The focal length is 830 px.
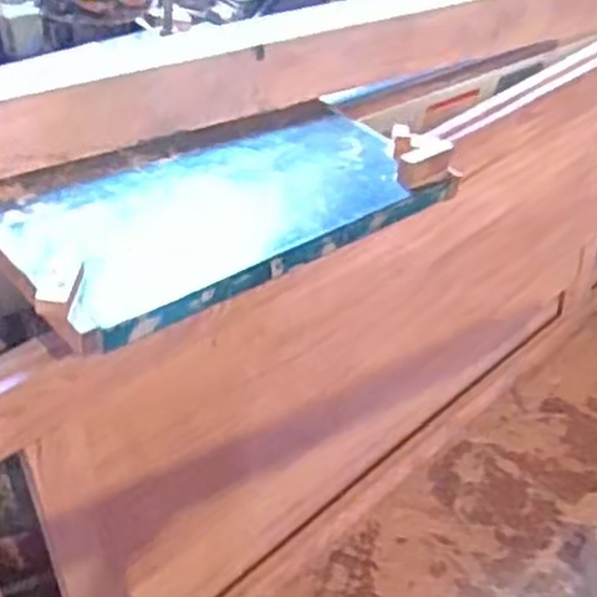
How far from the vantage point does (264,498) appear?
158.9 centimetres

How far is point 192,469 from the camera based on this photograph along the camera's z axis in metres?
1.358

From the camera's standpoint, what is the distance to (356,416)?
175.5cm

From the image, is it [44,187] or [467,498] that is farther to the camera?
[467,498]

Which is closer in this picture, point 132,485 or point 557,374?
point 132,485

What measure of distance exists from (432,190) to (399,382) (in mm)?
703

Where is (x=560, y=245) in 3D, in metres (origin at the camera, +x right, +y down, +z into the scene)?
(0.639, -0.127, 2.180)

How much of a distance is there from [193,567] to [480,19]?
1.105 meters

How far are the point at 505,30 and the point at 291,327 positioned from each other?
69.9cm

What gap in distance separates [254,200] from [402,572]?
0.963 m

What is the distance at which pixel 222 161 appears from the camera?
4.143 feet

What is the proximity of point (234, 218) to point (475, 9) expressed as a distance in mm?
653

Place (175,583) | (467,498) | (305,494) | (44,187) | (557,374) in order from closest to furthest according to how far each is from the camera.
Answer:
(44,187) < (175,583) < (305,494) < (467,498) < (557,374)

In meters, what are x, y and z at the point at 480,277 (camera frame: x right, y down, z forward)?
(0.412, -0.044, 1.997)

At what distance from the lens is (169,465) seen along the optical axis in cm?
130.1

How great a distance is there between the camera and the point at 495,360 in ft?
7.083

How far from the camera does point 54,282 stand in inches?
37.79

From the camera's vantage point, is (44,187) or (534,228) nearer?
(44,187)

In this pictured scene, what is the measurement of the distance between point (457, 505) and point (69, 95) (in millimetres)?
1291

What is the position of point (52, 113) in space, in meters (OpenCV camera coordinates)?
(-0.349, -0.262, 1.154)

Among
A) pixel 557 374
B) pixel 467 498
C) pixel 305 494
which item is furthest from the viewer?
pixel 557 374

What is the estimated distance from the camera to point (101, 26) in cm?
163.5

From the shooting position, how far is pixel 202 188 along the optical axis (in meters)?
1.213
